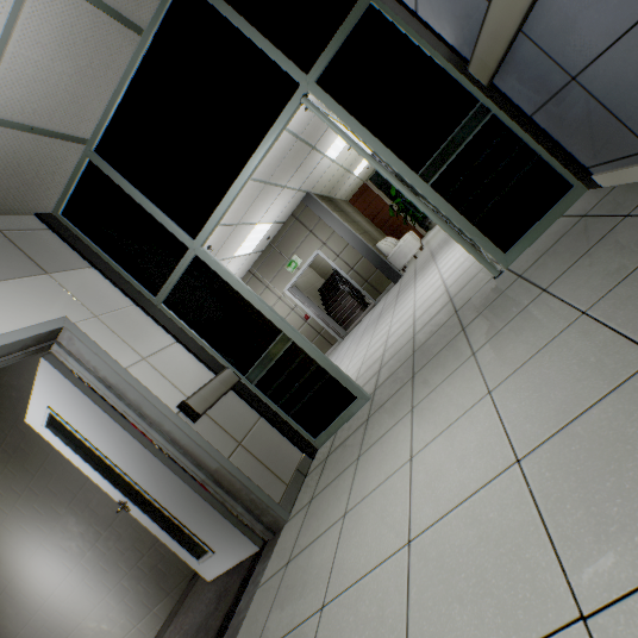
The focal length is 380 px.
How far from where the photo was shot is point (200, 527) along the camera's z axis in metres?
3.00

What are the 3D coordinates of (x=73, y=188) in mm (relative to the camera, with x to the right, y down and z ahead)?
(-2200, -1179, 3531)

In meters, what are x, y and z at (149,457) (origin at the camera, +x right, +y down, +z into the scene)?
(-1.21, 1.00, 2.84)

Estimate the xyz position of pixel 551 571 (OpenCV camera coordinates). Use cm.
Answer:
(53, 57, 84)

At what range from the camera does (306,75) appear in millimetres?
2784

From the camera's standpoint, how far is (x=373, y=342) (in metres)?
5.65

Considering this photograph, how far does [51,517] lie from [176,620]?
89.0 inches

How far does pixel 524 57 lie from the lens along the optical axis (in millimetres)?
1835

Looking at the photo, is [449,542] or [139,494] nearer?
[449,542]

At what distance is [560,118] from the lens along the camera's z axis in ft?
6.76

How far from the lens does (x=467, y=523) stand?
1.19 metres

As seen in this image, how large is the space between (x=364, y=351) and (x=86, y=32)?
4485mm

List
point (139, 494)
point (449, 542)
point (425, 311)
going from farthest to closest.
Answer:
point (425, 311) → point (139, 494) → point (449, 542)

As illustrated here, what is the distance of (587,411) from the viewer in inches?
43.0

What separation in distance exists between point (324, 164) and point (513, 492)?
9196mm

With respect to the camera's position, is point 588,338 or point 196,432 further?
point 196,432

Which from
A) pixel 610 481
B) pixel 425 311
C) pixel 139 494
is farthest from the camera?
pixel 425 311

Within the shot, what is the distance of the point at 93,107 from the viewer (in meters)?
3.14

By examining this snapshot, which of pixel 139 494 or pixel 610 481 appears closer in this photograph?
pixel 610 481

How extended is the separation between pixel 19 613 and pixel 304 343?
5502mm

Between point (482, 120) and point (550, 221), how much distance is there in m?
0.86

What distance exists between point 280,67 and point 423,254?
7.42 meters

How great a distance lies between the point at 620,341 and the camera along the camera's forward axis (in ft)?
3.88
